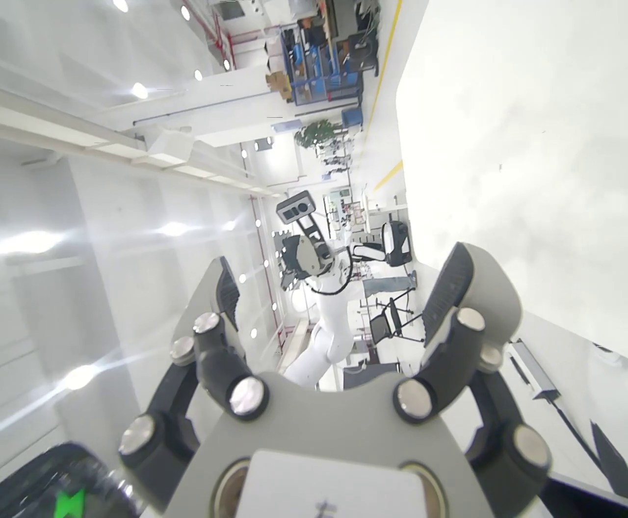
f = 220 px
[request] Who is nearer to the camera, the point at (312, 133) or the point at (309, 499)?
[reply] the point at (309, 499)
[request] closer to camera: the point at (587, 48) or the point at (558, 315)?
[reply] the point at (587, 48)
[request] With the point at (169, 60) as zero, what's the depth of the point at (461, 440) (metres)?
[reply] -3.00 meters
